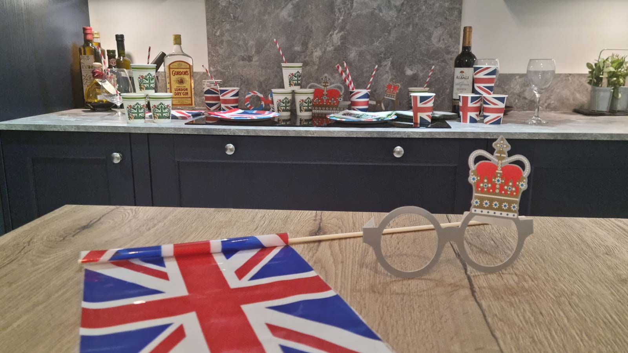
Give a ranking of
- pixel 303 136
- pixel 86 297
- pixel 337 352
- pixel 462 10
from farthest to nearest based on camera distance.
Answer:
pixel 462 10
pixel 303 136
pixel 86 297
pixel 337 352

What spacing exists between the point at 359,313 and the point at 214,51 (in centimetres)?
207

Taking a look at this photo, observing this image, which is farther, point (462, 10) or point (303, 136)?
point (462, 10)

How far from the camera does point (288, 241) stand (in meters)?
0.78

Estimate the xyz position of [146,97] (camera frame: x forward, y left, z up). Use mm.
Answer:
(2039, 682, 322)

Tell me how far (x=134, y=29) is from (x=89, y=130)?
80 cm

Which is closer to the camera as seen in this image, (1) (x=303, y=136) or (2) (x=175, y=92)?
(1) (x=303, y=136)

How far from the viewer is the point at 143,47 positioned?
97.8 inches

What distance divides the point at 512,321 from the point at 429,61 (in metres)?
1.93

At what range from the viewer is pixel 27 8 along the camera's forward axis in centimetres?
205

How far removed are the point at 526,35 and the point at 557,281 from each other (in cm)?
194

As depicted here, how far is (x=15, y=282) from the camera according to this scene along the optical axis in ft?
2.17

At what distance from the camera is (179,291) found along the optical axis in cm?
63

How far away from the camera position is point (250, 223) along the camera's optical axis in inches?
34.7

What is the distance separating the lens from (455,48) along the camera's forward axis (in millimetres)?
2316

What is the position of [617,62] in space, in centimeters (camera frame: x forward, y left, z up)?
(213, -129, 48)

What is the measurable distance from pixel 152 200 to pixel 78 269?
4.27 ft

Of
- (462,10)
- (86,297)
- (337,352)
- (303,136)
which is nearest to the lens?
(337,352)

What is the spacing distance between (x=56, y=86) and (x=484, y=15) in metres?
1.98

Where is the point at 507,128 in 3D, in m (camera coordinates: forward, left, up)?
(1.80, -0.70, 0.17)

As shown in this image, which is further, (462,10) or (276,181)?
(462,10)

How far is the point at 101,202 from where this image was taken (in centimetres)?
200

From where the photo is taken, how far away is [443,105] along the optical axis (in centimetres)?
238
